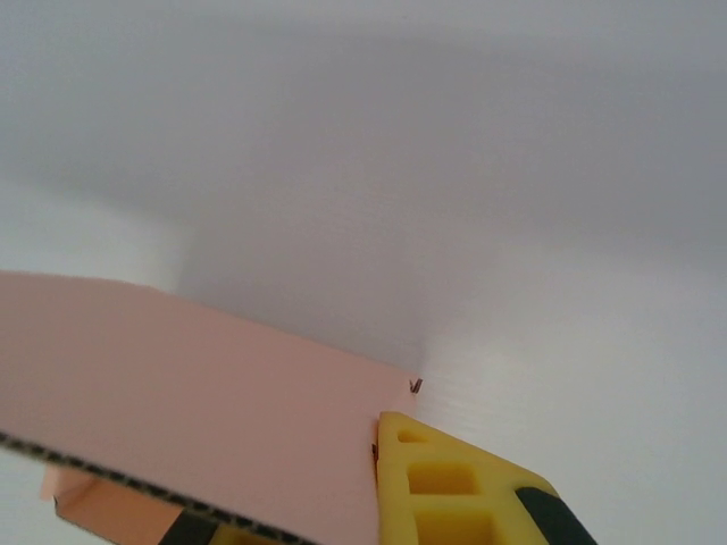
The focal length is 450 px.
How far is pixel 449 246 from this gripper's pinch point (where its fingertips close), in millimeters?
146

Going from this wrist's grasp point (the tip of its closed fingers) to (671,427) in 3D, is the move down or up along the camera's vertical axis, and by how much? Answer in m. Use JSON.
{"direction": "down", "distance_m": 0.034}

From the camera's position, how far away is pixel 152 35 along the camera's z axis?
0.915 feet

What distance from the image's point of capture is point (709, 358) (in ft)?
0.65

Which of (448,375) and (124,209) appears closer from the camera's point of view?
(448,375)

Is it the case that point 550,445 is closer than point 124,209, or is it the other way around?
point 550,445

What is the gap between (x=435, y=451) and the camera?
7.5 centimetres

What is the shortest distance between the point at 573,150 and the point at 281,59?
0.17 metres

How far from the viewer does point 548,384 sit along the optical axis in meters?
0.21

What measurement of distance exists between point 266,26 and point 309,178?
104 mm

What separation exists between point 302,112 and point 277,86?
0.02 metres

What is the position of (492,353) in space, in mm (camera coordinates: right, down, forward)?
(61, 40, 213)

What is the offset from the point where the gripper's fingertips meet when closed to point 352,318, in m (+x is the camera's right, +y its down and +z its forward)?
(-0.008, -0.012, 0.134)

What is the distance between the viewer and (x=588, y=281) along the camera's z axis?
0.694 ft

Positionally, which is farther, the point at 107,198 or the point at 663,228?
the point at 107,198

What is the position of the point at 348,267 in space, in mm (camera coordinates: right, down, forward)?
(-9, -2, 232)

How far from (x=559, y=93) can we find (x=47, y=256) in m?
0.31

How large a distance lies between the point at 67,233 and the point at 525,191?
26.3 centimetres

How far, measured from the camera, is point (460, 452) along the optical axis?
75mm

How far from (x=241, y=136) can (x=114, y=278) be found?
110 mm

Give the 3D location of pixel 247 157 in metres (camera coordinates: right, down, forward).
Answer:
(-0.068, -0.065, 0.253)

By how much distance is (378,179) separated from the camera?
238 mm

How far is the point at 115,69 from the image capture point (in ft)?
0.92

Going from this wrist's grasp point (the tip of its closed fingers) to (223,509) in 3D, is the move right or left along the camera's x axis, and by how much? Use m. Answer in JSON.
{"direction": "left", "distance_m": 0.020}

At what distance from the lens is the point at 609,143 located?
0.22 metres
